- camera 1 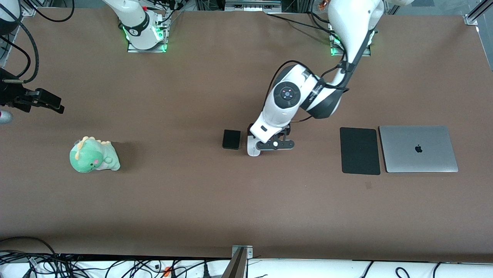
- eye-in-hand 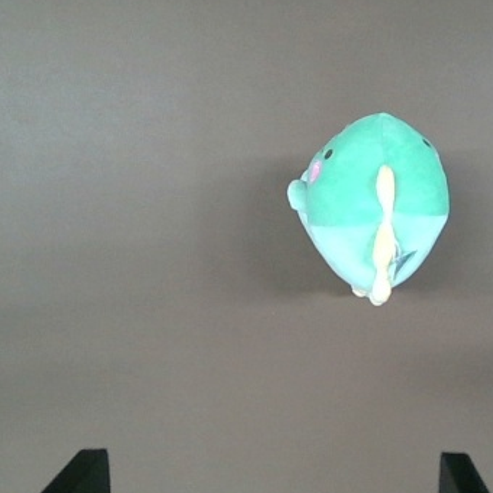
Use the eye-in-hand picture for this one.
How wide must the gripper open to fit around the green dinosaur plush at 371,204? Approx. 11.1 centimeters
